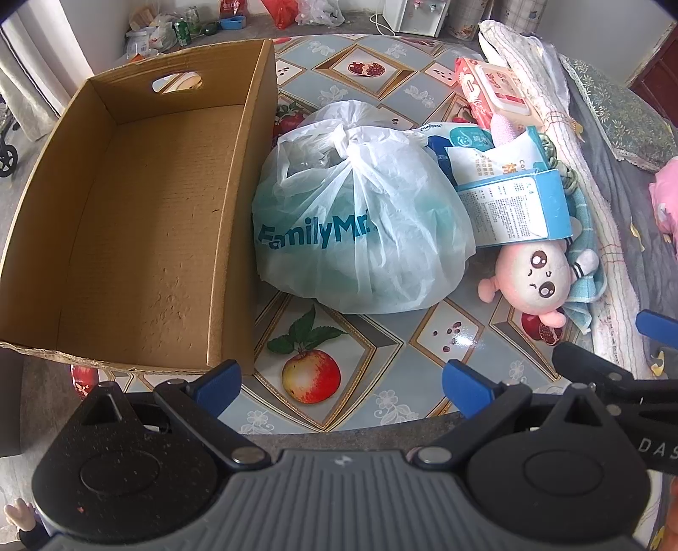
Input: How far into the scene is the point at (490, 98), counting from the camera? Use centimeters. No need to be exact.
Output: 39
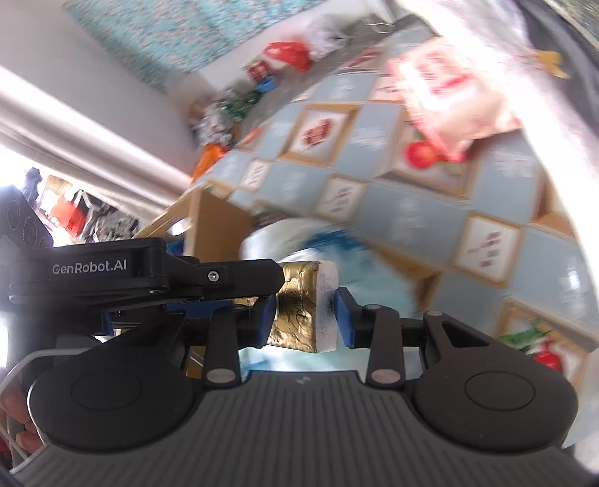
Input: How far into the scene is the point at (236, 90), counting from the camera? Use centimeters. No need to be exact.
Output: 168
